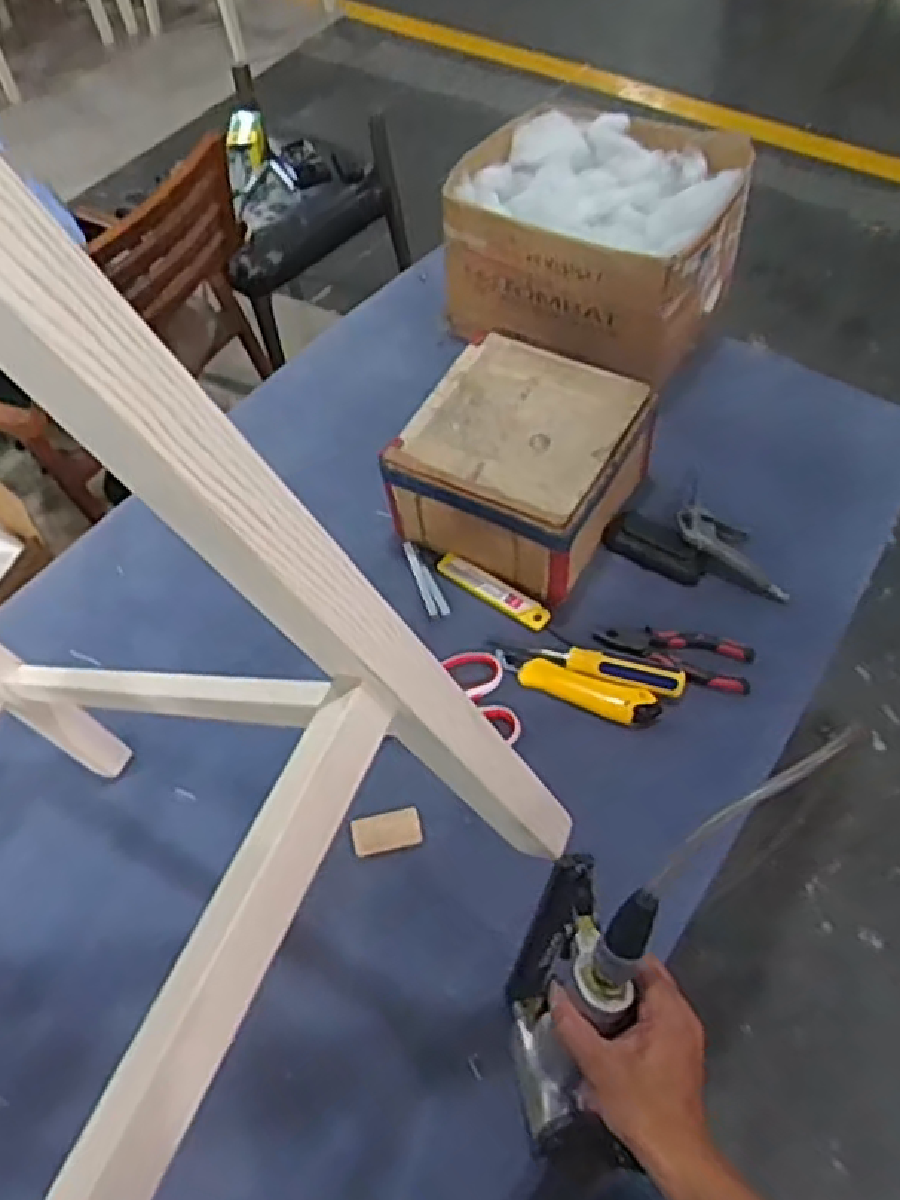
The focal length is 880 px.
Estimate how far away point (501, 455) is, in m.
0.866
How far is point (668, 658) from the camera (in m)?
0.862
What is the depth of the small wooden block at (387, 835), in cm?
79.2
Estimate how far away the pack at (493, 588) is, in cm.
91.5
